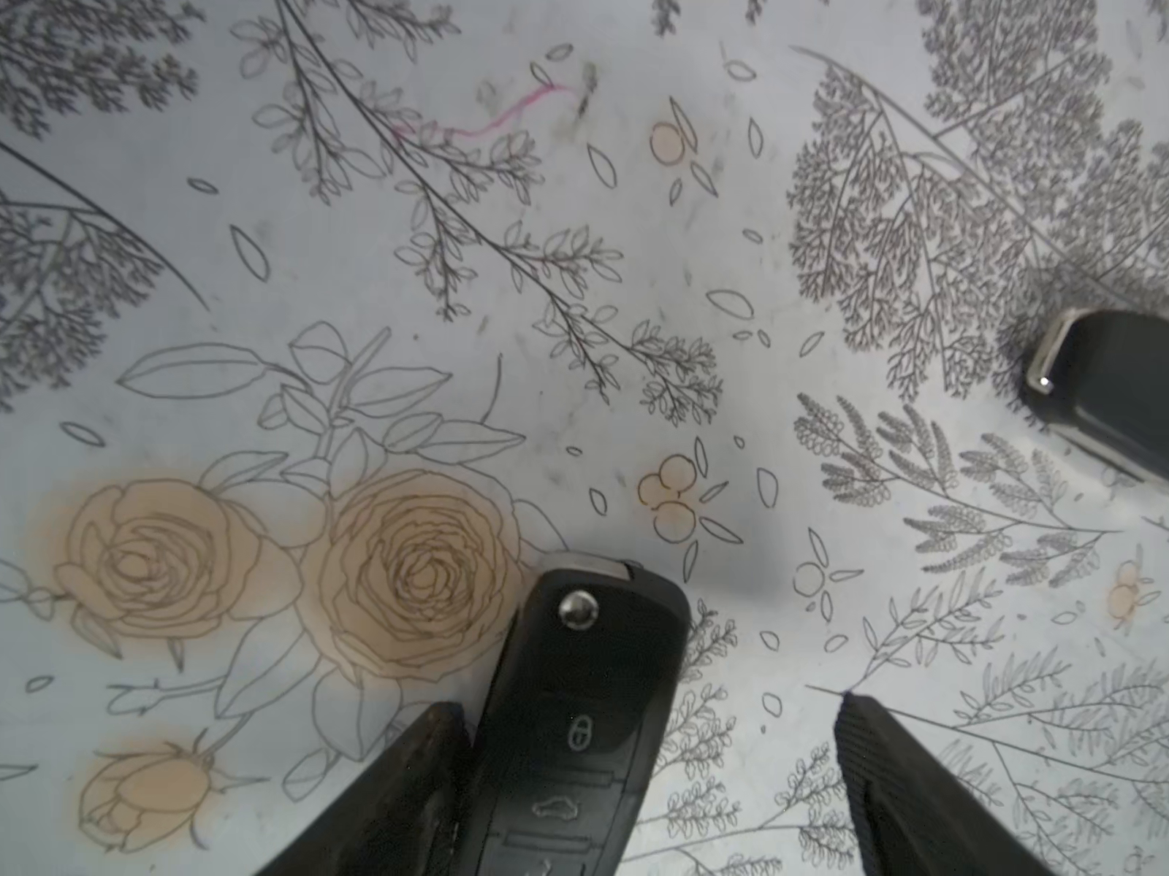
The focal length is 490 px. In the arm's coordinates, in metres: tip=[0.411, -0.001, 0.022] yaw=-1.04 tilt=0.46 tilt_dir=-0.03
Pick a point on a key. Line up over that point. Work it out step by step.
Key: pixel (587, 704)
Spot straight below the gripper: (644, 719)
Offset right in the picture ≈ -0.012 m
Offset up in the picture ≈ 0.008 m
Picture right, in the arm's axes = (cos(yaw), sin(yaw)) = (cos(-1.04), sin(-1.04)) = (0.506, -0.862)
Picture up, in the arm's axes = (-sin(yaw), cos(yaw)) = (0.862, 0.506)
Move = offset right × picture right + offset up × picture up = -0.012 × (0.506, -0.862) + 0.008 × (0.862, 0.506) = (0.001, 0.014) m
New position = tip + move = (0.411, -0.001) + (0.001, 0.014) = (0.412, 0.013) m
Length of the move = √(0.001² + 0.014²) = 0.014 m
Already lined up (within 0.02 m)? 0.014 < 0.02, so yes
